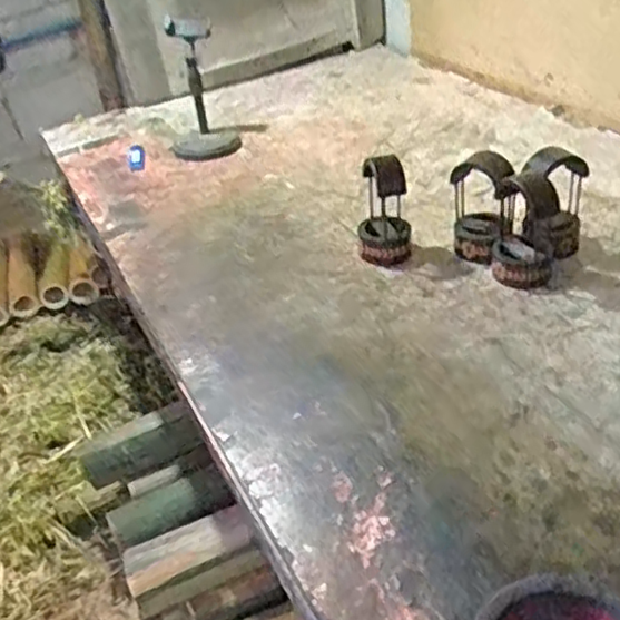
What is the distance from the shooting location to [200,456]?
1.156 meters

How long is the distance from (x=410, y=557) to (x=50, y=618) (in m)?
0.829

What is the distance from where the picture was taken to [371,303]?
32.67 inches

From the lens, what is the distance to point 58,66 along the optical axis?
205.4 centimetres

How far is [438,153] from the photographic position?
113.1 cm

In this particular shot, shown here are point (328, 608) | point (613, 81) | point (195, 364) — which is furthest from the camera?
point (613, 81)

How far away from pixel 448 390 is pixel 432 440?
6.1 centimetres

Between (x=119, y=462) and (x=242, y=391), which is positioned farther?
(x=119, y=462)

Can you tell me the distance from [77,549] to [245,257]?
2.103 feet

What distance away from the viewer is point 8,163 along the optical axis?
231.5 centimetres

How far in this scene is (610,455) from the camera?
61.5 cm

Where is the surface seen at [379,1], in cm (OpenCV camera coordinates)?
(14.6, -65.2, 158.9)

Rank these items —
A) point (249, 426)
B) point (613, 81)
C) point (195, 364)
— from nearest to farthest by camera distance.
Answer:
point (249, 426)
point (195, 364)
point (613, 81)

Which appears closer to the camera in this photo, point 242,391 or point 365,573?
point 365,573

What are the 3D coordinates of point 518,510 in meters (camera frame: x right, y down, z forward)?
(0.161, 0.155, 0.576)

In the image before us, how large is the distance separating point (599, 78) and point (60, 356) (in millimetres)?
1102

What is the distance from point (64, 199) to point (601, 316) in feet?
3.222

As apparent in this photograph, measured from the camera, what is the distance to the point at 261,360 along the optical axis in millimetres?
775

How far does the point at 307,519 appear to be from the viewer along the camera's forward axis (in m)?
0.602

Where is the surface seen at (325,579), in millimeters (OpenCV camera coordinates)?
(12, 201, 554)

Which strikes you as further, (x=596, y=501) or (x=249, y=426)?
(x=249, y=426)

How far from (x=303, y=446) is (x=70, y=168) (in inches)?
32.28

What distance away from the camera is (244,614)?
2.958 feet
